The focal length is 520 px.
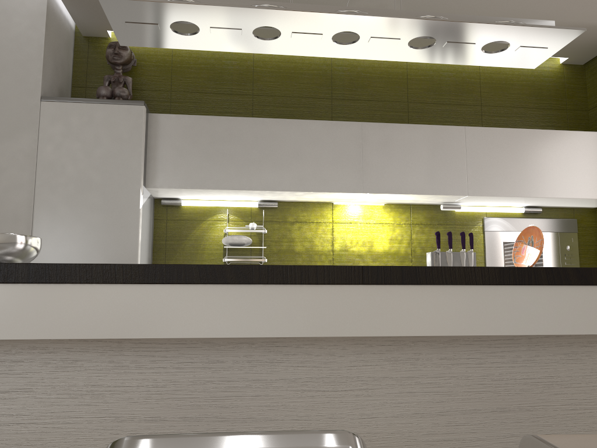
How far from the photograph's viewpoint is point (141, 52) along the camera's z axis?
10.9ft

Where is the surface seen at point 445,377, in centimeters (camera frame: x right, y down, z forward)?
(47, 49, 165)

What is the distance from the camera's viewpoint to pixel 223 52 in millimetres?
3379

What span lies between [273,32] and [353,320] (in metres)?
2.34

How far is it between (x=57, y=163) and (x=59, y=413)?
1591 mm

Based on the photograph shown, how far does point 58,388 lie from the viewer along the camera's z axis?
1.51 m

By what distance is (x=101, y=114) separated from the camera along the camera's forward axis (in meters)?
2.77

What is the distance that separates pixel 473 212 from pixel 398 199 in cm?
59

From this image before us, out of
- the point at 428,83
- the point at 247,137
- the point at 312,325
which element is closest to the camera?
the point at 312,325

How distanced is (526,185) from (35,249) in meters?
2.71

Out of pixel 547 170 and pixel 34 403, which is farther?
pixel 547 170

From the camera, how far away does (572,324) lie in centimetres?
151

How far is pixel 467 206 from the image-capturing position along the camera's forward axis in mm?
3444

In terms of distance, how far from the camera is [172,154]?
9.57ft

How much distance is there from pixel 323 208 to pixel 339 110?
2.19 feet

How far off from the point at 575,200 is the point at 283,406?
256cm

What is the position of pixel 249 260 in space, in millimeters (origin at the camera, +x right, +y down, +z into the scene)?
(-297, 220, 3115)

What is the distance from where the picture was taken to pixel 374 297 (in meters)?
1.45

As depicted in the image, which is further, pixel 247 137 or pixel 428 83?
pixel 428 83

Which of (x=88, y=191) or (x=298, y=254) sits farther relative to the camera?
(x=298, y=254)

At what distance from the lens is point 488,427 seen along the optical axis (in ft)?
5.40

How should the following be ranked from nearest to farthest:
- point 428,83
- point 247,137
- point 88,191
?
point 88,191, point 247,137, point 428,83

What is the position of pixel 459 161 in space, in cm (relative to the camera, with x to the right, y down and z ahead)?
(97, -38, 312)
